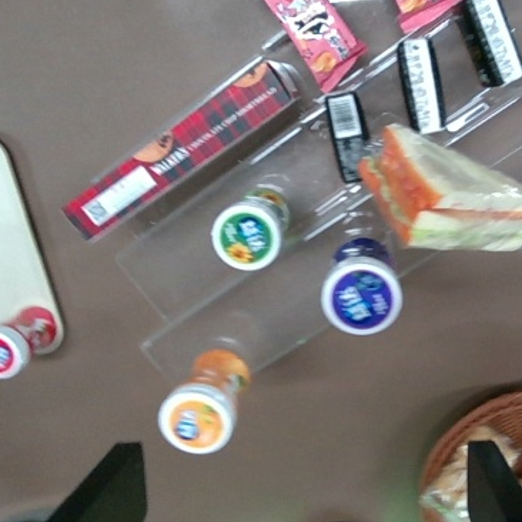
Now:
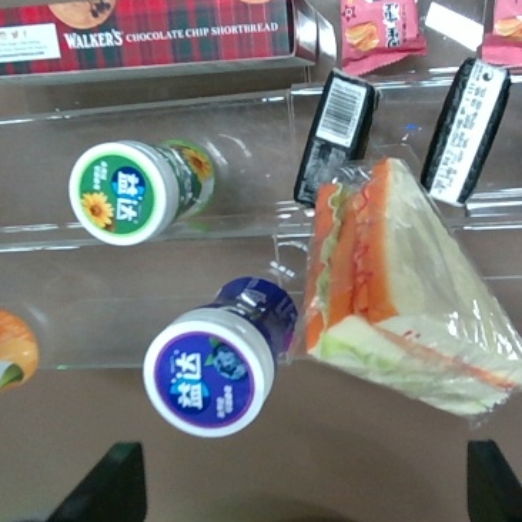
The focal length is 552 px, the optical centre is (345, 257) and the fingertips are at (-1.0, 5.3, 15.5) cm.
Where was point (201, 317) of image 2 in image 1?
[341, 266]
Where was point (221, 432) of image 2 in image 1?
[386, 325]
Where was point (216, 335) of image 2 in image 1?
[355, 271]
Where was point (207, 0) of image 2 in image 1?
[225, 98]
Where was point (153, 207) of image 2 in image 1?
[270, 233]
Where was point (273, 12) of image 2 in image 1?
[267, 82]
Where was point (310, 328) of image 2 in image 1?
[401, 234]
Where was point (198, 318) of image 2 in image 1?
[340, 267]
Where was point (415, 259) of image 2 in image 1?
[437, 168]
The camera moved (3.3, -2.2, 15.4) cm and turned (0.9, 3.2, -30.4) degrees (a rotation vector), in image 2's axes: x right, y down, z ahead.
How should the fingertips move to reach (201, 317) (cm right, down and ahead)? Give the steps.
Match in image 1: (341, 266)
Lens distortion: small
With the camera's turn undone = (341, 266) rotated by (-0.9, -3.2, 30.4) degrees = (305, 263)
Parallax in x = 305 − 201 = 104 px
Pixels from centre = 305 − 345 = -40 px
Depth = (focal length × move right − pixels from centre × move ahead) / parallax = (552 × 3.3 − (-40) × 15.4) / 104 = (1821.6 − (-616)) / 104 = 2437.6 / 104 = 23.4 cm
Right of the camera = (x − centre x) × depth / focal length = (201 − 345) × 23.4 / 552 = -6.1 cm
Down from the camera = (y − centre y) × depth / focal length = (317 − 257) × 23.4 / 552 = 2.5 cm
From the fingertips = (right, down, depth) − fingertips = (-6.1, 2.5, 23.4) − (-1.0, 5.3, 15.5) = (-5.1, -2.8, 7.9) cm
Would the fingertips close on that exact spot? no
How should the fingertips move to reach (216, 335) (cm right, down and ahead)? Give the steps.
Match in image 1: (355, 271)
Lens distortion: small
With the camera's turn undone = (355, 271) rotated by (-0.9, -3.2, 30.4) degrees = (315, 274)
Parallax in x = 315 − 216 = 99 px
Pixels from centre = 315 − 345 = -30 px
Depth = (focal length × move right − pixels from centre × move ahead) / parallax = (552 × 3.3 − (-30) × 15.4) / 99 = (1821.6 − (-462)) / 99 = 2283.6 / 99 = 23.1 cm
Right of the camera = (x − centre x) × depth / focal length = (216 − 345) × 23.1 / 552 = -5.4 cm
Down from the camera = (y − centre y) × depth / focal length = (335 − 257) × 23.1 / 552 = 3.3 cm
From the fingertips = (right, down, depth) − fingertips = (-5.4, 3.3, 23.1) − (-1.0, 5.3, 15.5) = (-4.4, -2.0, 7.6) cm
Would the fingertips close on that exact spot? no
